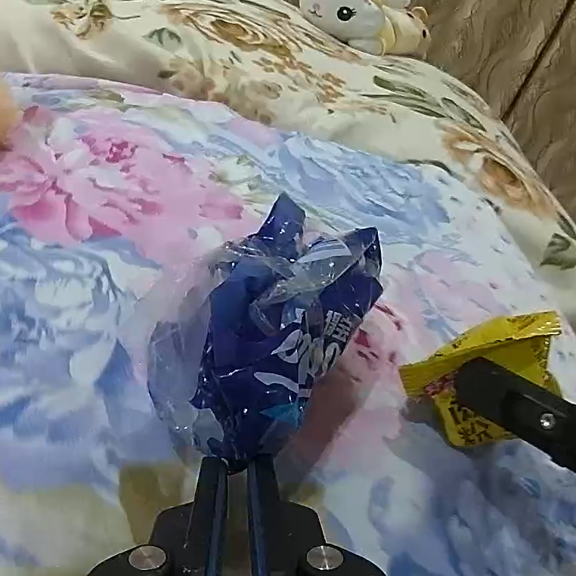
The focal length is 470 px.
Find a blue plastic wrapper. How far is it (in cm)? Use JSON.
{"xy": [267, 312], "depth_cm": 11.2}
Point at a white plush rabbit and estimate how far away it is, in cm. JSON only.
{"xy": [364, 11], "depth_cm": 58.9}
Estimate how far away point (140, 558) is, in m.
0.079
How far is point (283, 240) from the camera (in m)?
0.146
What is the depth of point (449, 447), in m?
0.178
